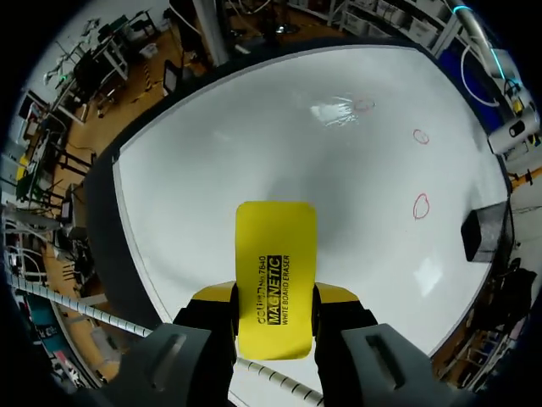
1. how much deeper in the frame is the spot at pixel (190,198) than the spot at pixel (355,304)
[mm] Use a full sentence.
The spot at pixel (190,198) is farther from the camera than the spot at pixel (355,304) by 116 mm.
2. How far apart are the spot at pixel (384,265) and the spot at pixel (355,304) in real space, point to point? [mm] Use a full sentence.
The estimated distance from the spot at pixel (355,304) to the spot at pixel (384,265) is 132 mm.
3. I'd like the distance from the camera to the spot at pixel (405,307). [mm] Use a full sentence.
Relative to the camera, the spot at pixel (405,307) sits at a depth of 156 mm.
4. From this vantage point, how far off is the spot at pixel (342,75)? [mm] Use a full sentence.
By my estimate, the spot at pixel (342,75) is 215 mm from the camera.
